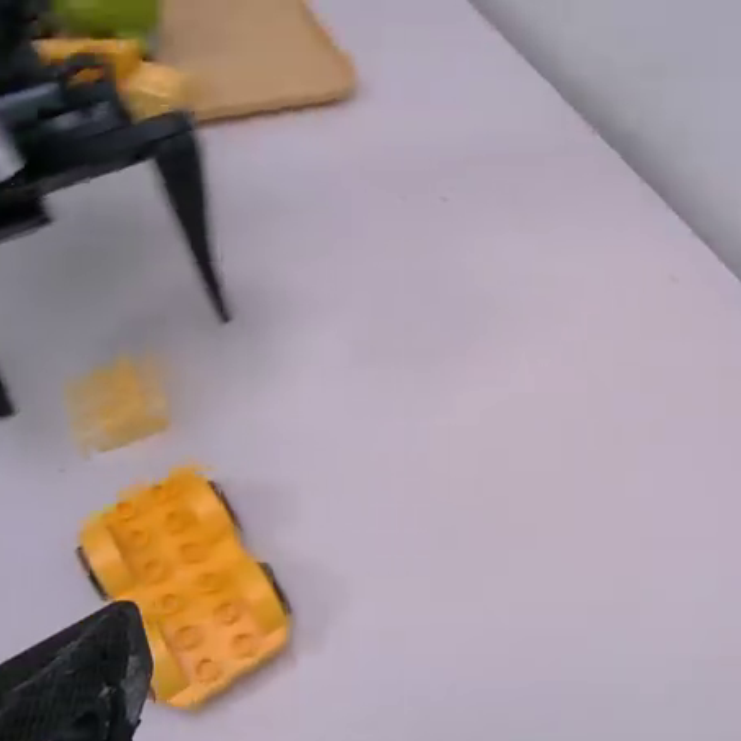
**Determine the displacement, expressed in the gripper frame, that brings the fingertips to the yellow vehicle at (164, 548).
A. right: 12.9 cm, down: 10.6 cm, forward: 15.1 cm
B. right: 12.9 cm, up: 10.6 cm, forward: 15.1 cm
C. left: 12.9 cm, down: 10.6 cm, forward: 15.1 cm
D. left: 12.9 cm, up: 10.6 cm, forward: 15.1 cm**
C.

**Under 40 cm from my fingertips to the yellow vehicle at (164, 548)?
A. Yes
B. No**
A.

